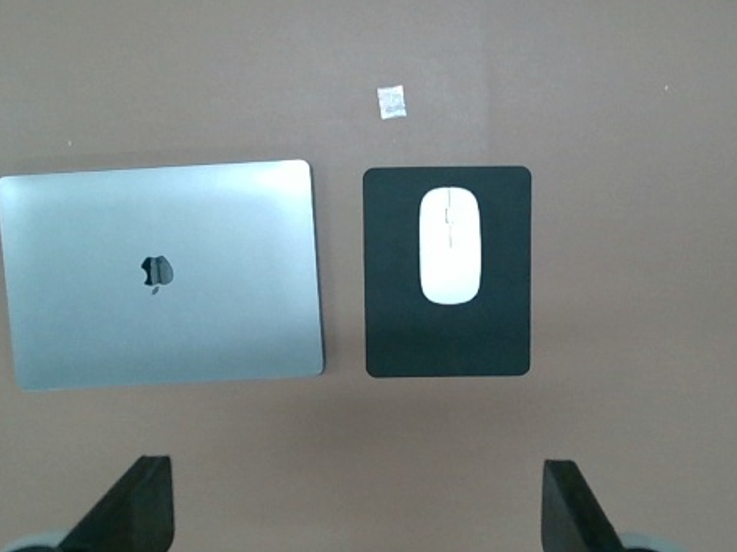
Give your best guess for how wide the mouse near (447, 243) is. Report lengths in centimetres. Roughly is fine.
It measures about 6 cm.
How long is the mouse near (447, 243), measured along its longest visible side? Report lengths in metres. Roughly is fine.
I'd guess 0.11 m.
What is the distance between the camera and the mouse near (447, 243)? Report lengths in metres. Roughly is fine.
Around 0.61 m.
